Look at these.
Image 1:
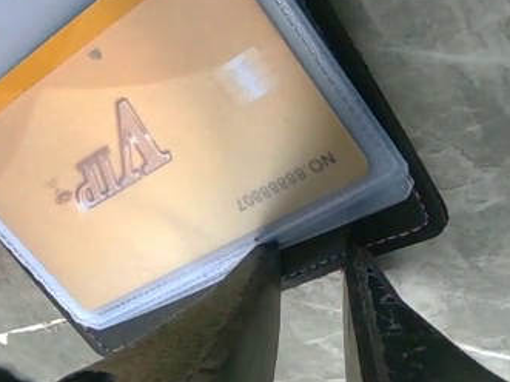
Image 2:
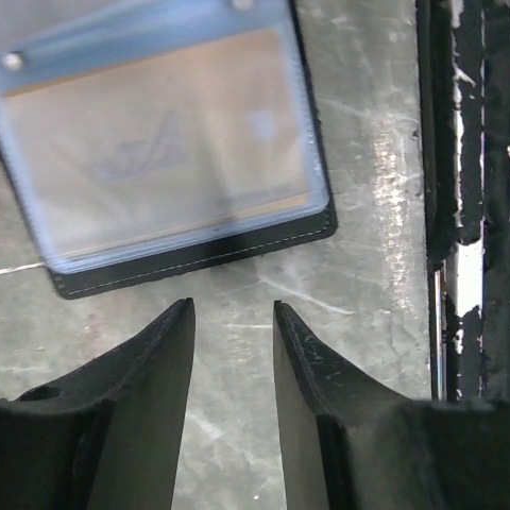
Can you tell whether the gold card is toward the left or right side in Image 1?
Left

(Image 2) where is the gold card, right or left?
Left

